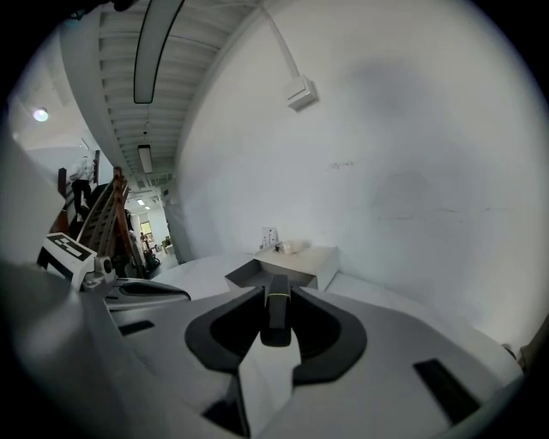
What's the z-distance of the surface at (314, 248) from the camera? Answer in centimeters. about 40.6 centimeters
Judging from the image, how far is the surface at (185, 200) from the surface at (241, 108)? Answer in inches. about 74.9 inches
